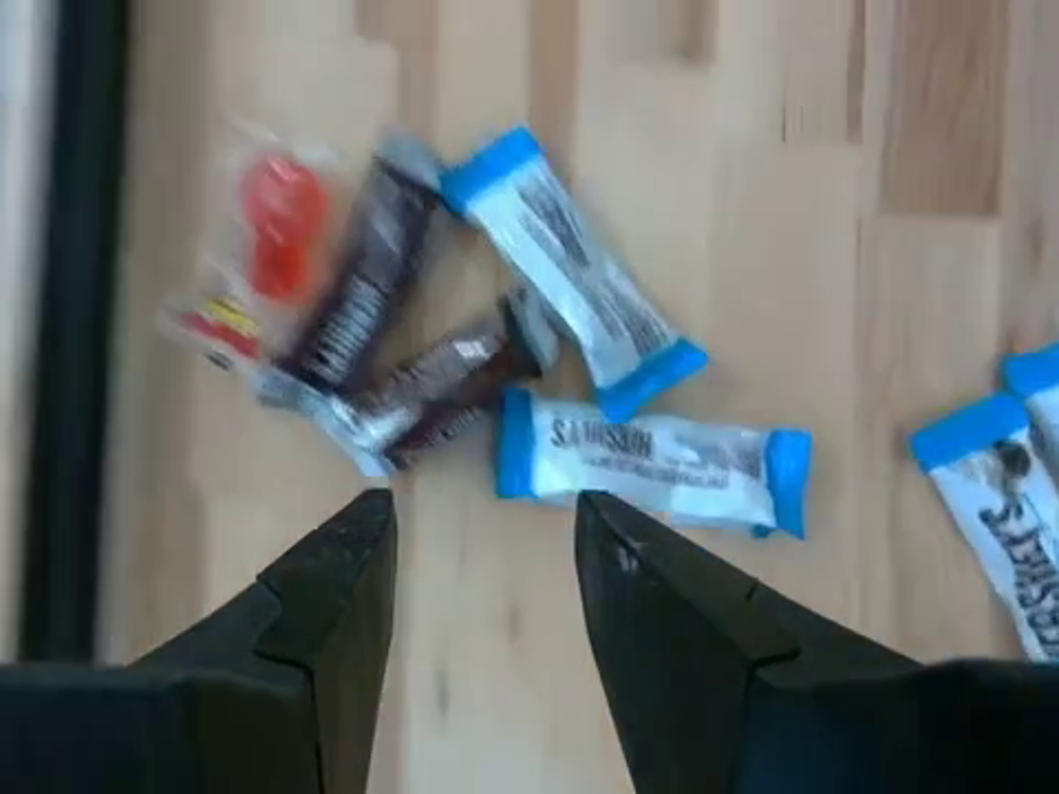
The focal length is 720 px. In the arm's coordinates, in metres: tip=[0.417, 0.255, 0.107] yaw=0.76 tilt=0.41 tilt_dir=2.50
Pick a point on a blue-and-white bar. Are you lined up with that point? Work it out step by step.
Blue-and-white bar: at (649, 462)
Where the gripper would land: (490, 488)
Offset right in the image ≈ 0.046 m
Offset up in the image ≈ 0.008 m
Image right, in the arm's axes = (cos(yaw), sin(yaw)) = (cos(0.76), sin(0.76)) = (0.725, 0.689)
Image up, in the arm's axes = (-sin(yaw), cos(yaw)) = (-0.689, 0.725)
Move = offset right × image right + offset up × image up = 0.046 × (0.725, 0.689) + 0.008 × (-0.689, 0.725) = (0.028, 0.037) m
Goal = tip + move = (0.417, 0.255) + (0.028, 0.037) = (0.445, 0.292) m
Distance to move = √(0.028² + 0.037²) = 0.046 m
Lined up (within 0.02 m)? 0.046 ≥ 0.02, so no
